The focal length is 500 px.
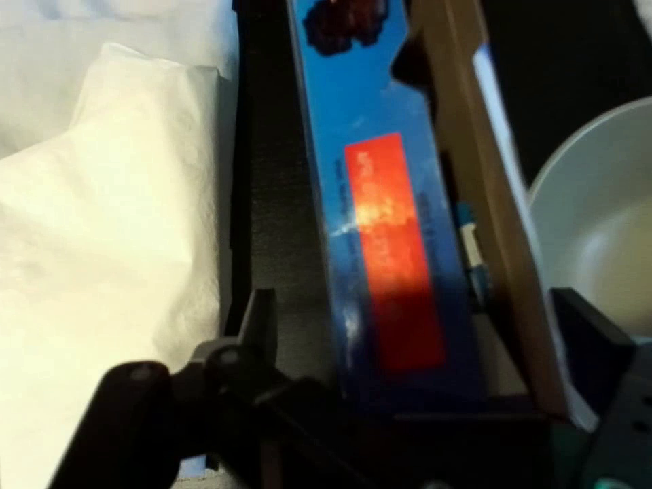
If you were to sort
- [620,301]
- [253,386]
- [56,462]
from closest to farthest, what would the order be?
[253,386] → [56,462] → [620,301]

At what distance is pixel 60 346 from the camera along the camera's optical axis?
209 mm

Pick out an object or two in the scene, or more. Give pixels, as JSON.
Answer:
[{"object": "box", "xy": [403, 217]}]

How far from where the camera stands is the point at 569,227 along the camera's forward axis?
226 mm

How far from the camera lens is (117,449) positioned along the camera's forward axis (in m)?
0.081

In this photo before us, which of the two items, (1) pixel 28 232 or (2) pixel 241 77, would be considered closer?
(1) pixel 28 232

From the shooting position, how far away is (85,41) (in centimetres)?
26.7

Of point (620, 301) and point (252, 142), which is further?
point (252, 142)

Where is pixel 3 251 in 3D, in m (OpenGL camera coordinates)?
(-0.146, -0.003, -0.224)

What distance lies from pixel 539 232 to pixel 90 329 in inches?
7.65

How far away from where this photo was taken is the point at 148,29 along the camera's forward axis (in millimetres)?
270

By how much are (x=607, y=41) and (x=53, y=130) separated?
11.99 inches

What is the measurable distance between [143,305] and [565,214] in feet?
0.617

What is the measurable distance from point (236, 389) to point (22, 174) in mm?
196

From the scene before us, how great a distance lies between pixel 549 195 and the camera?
0.212 meters

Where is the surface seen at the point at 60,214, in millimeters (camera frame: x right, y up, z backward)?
(-122, 14, -227)

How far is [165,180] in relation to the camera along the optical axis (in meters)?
0.222

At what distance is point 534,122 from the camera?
0.272m
